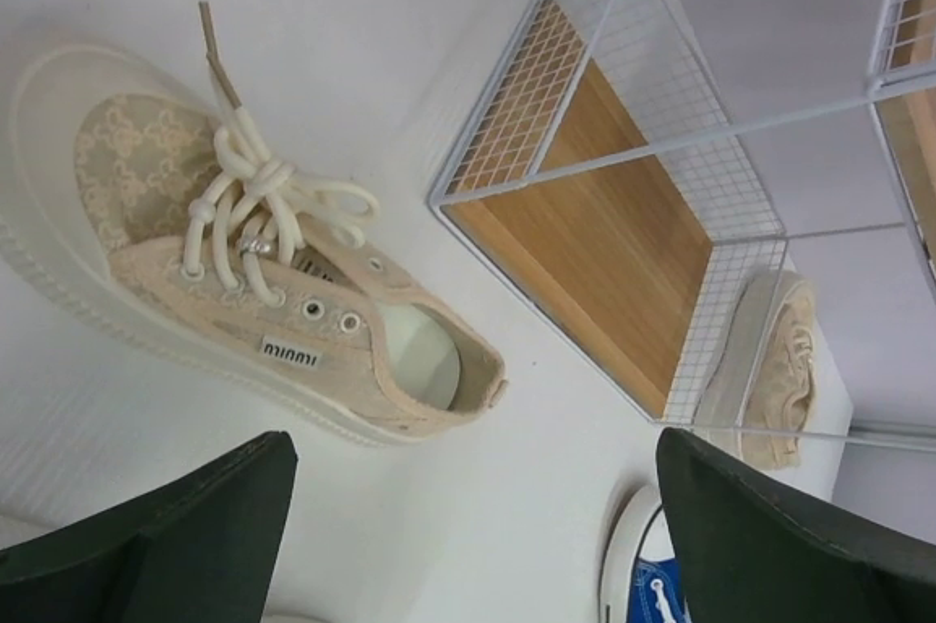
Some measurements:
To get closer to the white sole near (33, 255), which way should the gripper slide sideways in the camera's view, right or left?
left
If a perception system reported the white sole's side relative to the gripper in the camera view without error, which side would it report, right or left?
left
